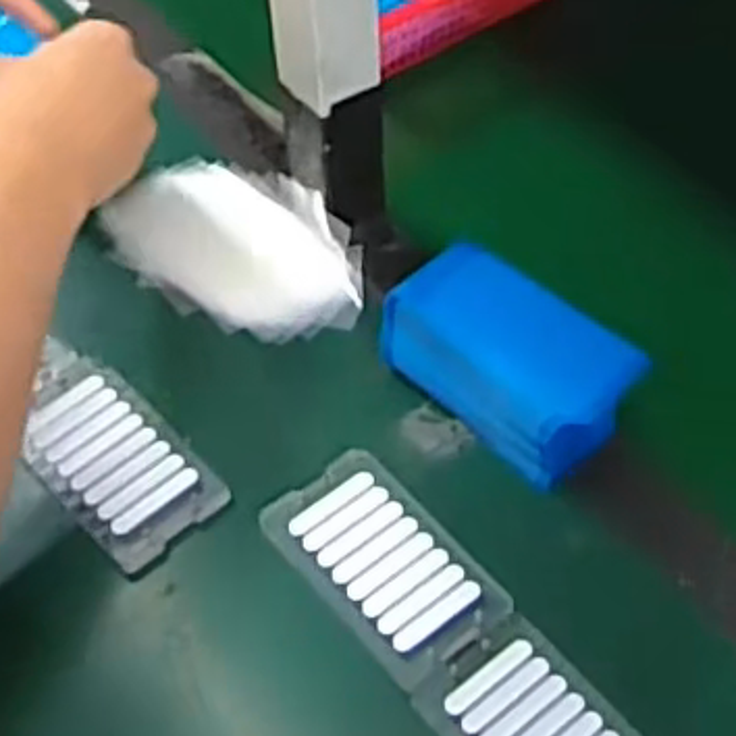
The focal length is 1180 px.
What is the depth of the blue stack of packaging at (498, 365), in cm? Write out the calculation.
Endpoints: (410, 273), (610, 437)
True size ≈ 13.8 cm
Size in the image = √((610 - 410)² + (437 - 273)²) = 259 px
Depth = focal length · true size / size in the image = 1180 · 13.8 / 259 = 62.9 cm
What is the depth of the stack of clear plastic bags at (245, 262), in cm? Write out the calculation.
Endpoints: (128, 186), (353, 324)
True size ≈ 15.8 cm
Size in the image = √((353 - 128)² + (324 - 186)²) = 264 px
Depth = focal length · true size / size in the image = 1180 · 15.8 / 264 = 70.6 cm
